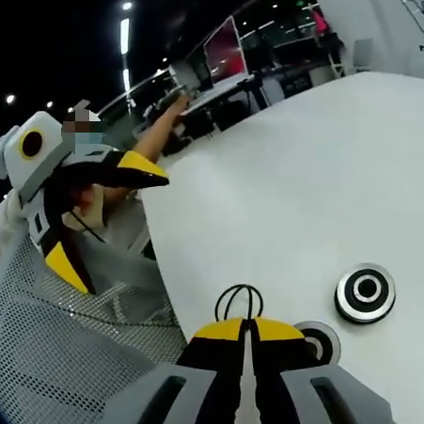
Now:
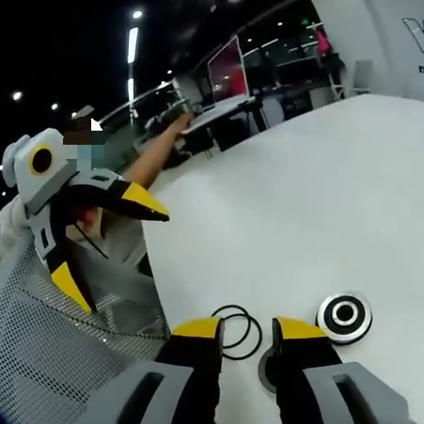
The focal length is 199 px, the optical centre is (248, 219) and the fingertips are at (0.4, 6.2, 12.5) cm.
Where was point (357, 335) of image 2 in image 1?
[380, 314]
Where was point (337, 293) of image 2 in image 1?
[358, 267]
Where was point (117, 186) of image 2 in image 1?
[112, 156]
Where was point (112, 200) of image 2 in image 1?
[107, 172]
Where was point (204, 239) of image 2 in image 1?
[208, 217]
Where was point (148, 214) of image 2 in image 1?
[146, 180]
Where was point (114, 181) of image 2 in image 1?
[108, 153]
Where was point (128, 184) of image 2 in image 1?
[123, 153]
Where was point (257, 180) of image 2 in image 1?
[260, 156]
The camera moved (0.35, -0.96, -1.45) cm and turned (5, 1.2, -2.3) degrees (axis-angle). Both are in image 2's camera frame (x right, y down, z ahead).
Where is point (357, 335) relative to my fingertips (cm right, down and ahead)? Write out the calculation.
Match in image 1: (380, 314)
Lens distortion: too large to triangulate
Depth by eye ≈ 10.4 cm
Right of the camera ≈ 7.4 cm
Down from the camera ≈ 8.0 cm
Offset = (right, down, depth) - fingertips = (7.4, 8.0, 10.4) - (0.4, 6.2, 12.5) = (7.0, 1.8, -2.1) cm
If I closed now, would that point be between the fingertips? no
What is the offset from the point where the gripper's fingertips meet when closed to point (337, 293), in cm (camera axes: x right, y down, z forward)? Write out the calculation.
Match in image 1: (358, 267)
Lens distortion: too large to triangulate
Depth by eye ≈ 13.4 cm
Right of the camera ≈ 6.9 cm
Down from the camera ≈ 5.7 cm
Offset = (right, down, depth) - fingertips = (6.9, 5.7, 13.4) - (0.4, 6.2, 12.5) = (6.5, -0.5, 0.9) cm
If I closed now, would that point be between the fingertips? no
